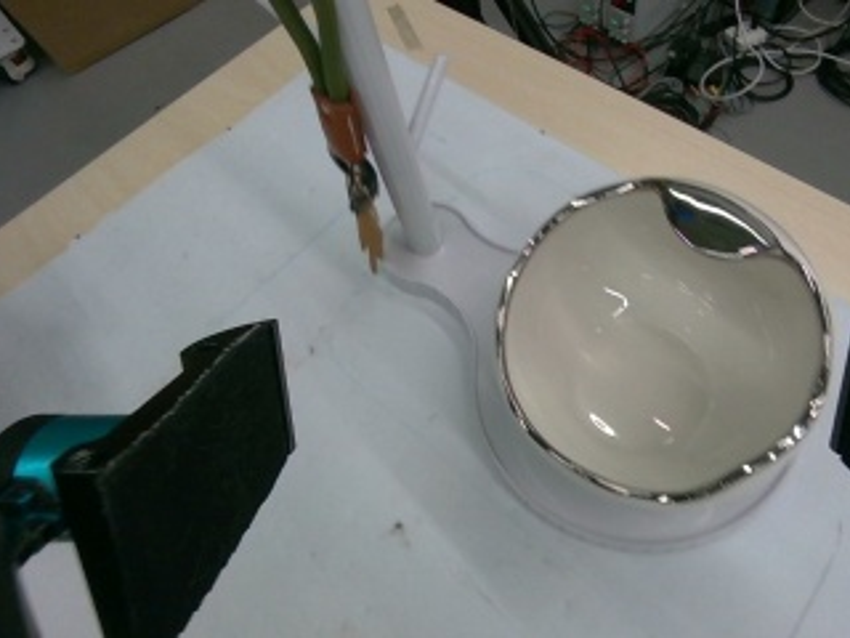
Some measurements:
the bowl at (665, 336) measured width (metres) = 0.121
